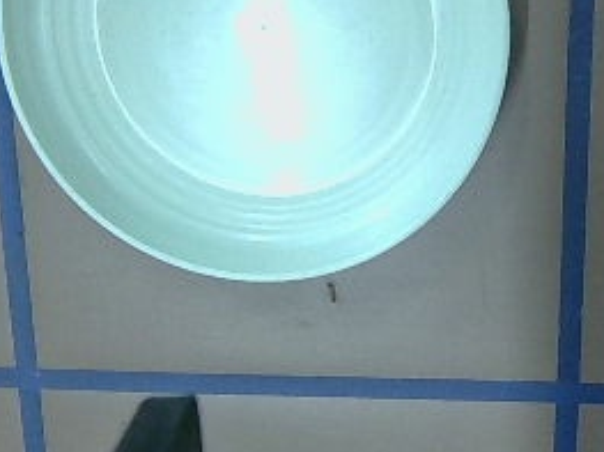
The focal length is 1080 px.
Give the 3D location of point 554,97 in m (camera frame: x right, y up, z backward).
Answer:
(0.100, 0.051, -0.419)

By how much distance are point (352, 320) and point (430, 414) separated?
5.5 cm

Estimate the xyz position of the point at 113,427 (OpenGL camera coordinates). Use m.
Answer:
(-0.083, -0.090, -0.501)

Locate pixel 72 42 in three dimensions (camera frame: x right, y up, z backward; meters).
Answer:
(-0.090, 0.073, -0.436)

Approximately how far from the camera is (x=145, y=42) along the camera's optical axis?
1.429 ft

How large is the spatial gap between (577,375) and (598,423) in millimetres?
25

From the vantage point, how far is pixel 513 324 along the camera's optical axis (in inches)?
17.81

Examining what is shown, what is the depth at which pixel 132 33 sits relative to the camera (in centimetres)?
43.5

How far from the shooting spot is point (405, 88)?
0.422 m

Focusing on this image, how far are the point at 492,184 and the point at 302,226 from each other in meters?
0.080

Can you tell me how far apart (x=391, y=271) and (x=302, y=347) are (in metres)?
0.053

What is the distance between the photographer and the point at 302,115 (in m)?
0.434

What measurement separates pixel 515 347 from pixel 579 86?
4.58 inches

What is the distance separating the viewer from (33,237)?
1.571ft

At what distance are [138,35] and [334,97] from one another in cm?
8.1

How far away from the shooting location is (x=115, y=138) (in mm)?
446

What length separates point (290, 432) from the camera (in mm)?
487

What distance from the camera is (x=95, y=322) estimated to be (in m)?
0.487
